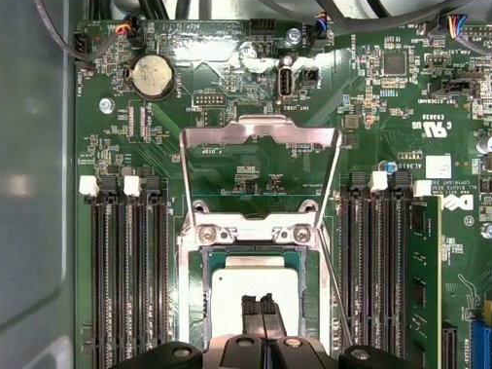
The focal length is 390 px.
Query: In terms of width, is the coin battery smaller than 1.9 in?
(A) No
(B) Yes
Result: (B)
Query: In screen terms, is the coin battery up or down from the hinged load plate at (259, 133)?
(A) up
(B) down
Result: (A)
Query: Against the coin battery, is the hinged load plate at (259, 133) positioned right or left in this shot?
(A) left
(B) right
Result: (B)
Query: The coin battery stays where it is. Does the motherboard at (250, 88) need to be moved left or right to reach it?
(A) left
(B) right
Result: (A)
